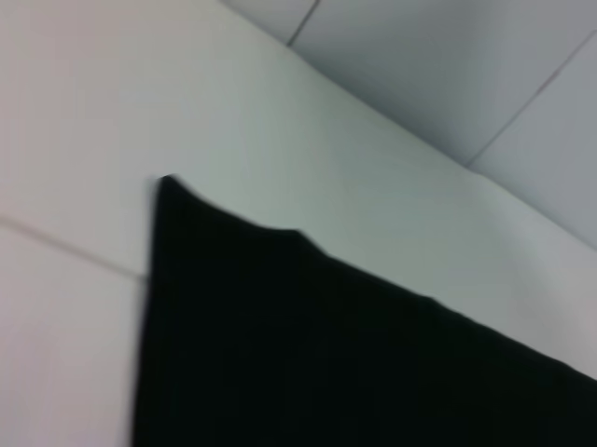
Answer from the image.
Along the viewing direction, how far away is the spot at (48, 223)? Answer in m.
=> I'd say 0.284m.
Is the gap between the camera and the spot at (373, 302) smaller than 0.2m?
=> nope
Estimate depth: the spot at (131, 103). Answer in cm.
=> Maybe 42.1cm.
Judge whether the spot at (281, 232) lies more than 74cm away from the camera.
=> nope
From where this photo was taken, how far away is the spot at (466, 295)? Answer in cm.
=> The depth is 52.6cm.
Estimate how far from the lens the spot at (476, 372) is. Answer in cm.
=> 42.5cm.
